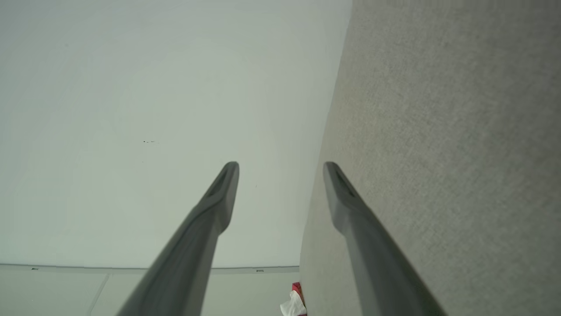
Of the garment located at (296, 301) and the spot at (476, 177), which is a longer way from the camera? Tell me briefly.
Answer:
Probably the garment located at (296, 301).
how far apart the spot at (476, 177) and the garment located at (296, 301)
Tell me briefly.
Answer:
Roughly 64 cm in a straight line.
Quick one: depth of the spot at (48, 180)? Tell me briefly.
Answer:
76 cm, roughly.
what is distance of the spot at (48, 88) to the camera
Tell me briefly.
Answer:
57 cm or so.
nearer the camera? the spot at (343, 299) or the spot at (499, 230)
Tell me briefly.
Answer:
It looks like the spot at (499, 230) is nearer.
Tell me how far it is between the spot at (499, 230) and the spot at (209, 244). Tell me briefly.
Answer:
Just about 15 cm.
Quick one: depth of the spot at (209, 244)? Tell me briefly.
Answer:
The depth is 7 cm.
